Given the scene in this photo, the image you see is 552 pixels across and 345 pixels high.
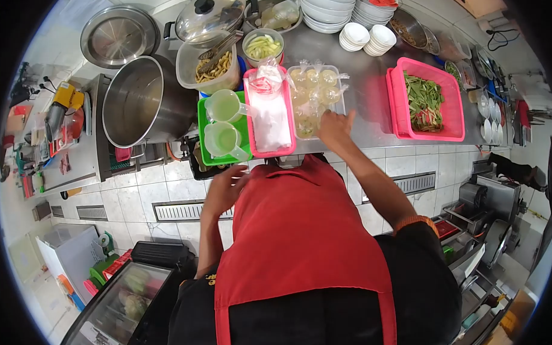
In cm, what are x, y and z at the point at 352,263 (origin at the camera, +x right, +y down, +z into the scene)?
(8.8, 10.5, 18.2)

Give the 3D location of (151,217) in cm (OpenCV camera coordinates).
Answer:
(-134.3, 46.9, 162.8)

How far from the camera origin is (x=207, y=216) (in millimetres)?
366

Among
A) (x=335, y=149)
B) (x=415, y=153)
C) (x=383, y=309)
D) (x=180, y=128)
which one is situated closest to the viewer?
(x=383, y=309)

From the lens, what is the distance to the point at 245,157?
54.4 cm

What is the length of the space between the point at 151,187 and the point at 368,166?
1.911 meters

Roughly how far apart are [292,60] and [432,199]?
2.197 metres

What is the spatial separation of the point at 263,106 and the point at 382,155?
140.2cm

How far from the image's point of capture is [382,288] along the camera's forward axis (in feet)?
0.487

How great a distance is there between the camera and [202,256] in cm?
37.8

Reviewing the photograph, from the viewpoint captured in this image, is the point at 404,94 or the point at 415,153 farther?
the point at 415,153

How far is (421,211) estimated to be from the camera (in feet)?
5.270

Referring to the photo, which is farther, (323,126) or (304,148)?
(304,148)

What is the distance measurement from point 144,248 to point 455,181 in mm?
3850

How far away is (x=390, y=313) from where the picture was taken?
0.402 ft

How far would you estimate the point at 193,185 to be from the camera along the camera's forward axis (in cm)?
151.9

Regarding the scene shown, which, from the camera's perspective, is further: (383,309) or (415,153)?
(415,153)

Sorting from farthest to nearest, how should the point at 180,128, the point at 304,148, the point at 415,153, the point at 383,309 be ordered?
the point at 415,153, the point at 180,128, the point at 304,148, the point at 383,309

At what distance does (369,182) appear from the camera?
38.5 cm

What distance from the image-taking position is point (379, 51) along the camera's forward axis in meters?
0.495

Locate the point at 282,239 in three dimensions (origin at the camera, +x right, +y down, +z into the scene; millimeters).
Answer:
(8, 95, 250)

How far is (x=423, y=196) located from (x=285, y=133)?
1965mm

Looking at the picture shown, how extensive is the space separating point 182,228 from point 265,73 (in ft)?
5.657
